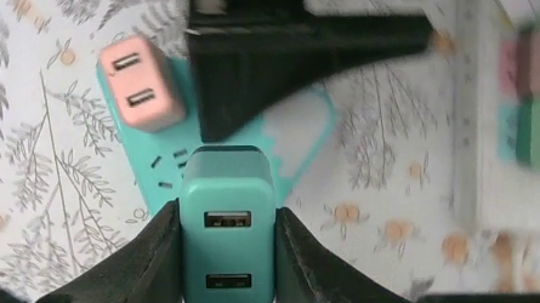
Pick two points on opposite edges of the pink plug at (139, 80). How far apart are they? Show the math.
True size ≈ 4.4 cm
Opposite edges: (123, 40), (160, 129)
Size in the image = √((160 - 123)² + (129 - 40)²) = 96 px
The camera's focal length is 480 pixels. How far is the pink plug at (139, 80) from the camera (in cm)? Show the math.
Distance = focal length × true size / size in the image = 480 × 4.4 / 96 = 22.0 cm
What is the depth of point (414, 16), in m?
0.194
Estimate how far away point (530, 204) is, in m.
0.290
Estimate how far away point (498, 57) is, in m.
0.296
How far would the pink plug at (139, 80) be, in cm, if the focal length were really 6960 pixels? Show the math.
Distance = focal length × true size / size in the image = 6960 × 4.4 / 96 = 319.0 cm
